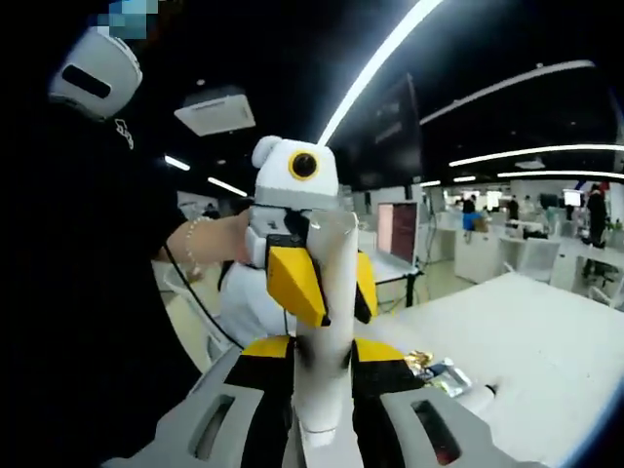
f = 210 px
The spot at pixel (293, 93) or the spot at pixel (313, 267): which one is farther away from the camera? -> Looks like the spot at pixel (293, 93).
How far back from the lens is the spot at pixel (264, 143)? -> Looks like 18.4 cm.
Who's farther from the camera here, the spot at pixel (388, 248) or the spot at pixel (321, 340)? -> I think the spot at pixel (388, 248).
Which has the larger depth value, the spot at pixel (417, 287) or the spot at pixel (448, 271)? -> The spot at pixel (448, 271), it's more distant.
